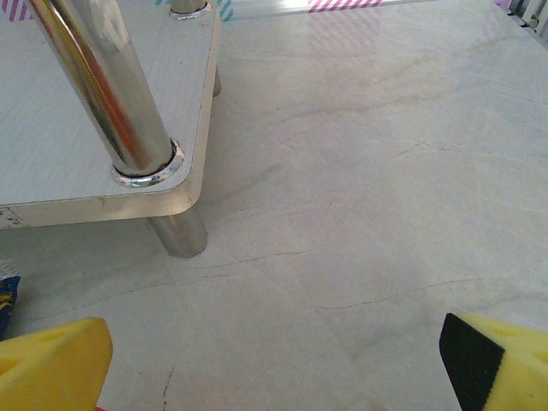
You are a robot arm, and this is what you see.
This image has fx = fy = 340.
Less than 0.38 m between the lens and the spot at pixel (182, 248)? Answer yes or no.
=> yes
For the log: distance between the spot at pixel (112, 84) and the spot at pixel (182, 248)?
=> 0.096 m
Along the viewing direction, how far away is the spot at pixel (185, 187)?
=> 0.140 m
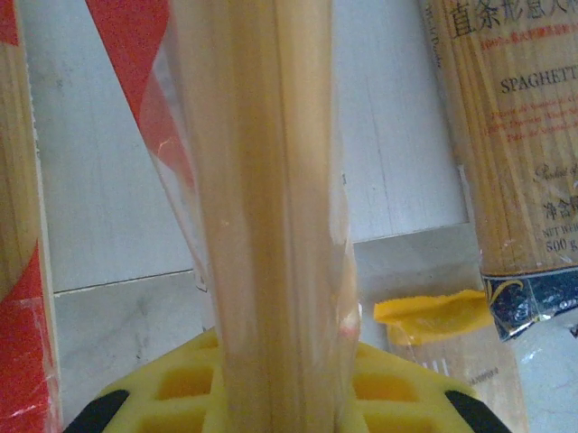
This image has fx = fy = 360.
Less than 0.2 m between the lens and the spot at pixel (470, 142)? Answer yes or no.
=> yes
For the log: distance between the spot at pixel (471, 101) and the spot at pixel (440, 180)?
=> 0.038 m
Along the viewing direction, how far away is the spot at pixel (349, 53)?
=> 0.167 m
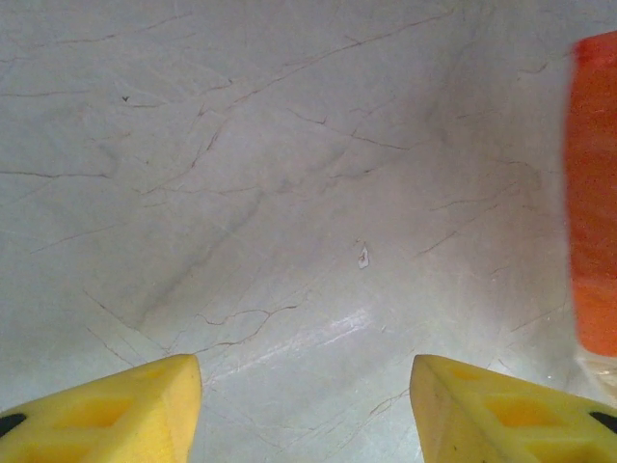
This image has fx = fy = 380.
Less than 0.23 m between the lens and the spot at pixel (419, 206)? Answer yes or no.
=> yes
For the log: distance between the spot at pixel (97, 208) and the spot at pixel (267, 366)?
=> 0.085 m
Along the viewing direction, how far away is the spot at pixel (267, 366)?
=> 0.150 m
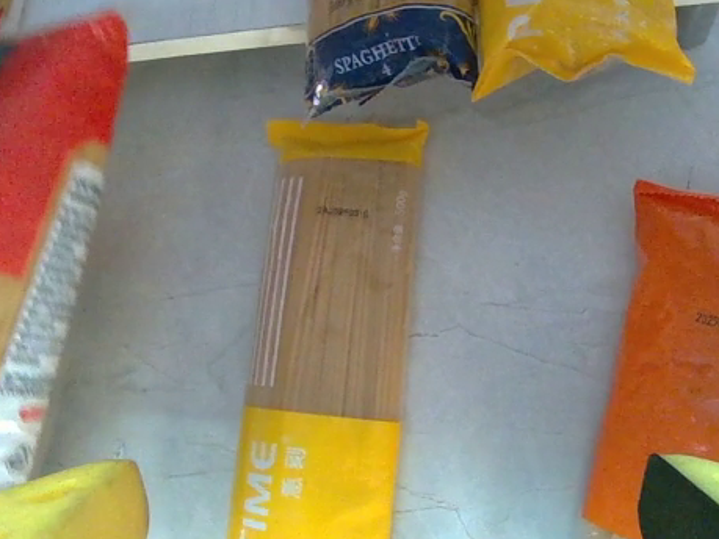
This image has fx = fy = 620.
Less than 0.2 m between the lens and the spot at pixel (108, 362)? Answer yes or no.
=> no
For the log: distance between the spot at pixel (108, 362) and the spot at pixel (135, 207)?
=> 0.096 m
Along the viewing direction, how far away is the spot at pixel (395, 138)?
=> 0.325 m
